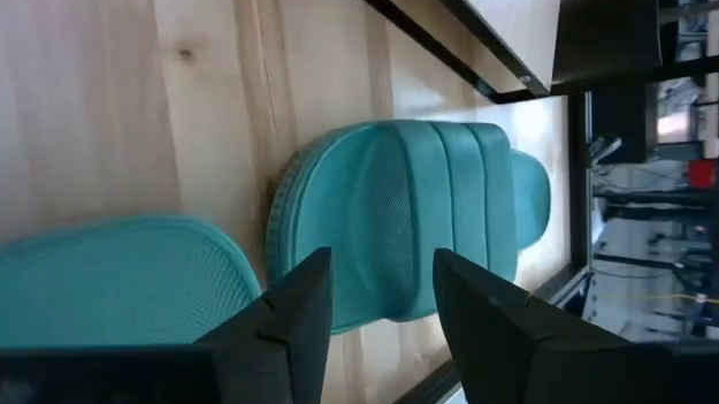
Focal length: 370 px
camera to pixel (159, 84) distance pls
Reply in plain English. 5.5 in, roughly.
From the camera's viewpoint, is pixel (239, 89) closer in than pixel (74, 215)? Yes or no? no
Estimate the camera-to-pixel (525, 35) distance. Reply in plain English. That's 10.0 in.
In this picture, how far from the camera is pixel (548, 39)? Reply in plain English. Estimated at 11.1 in.
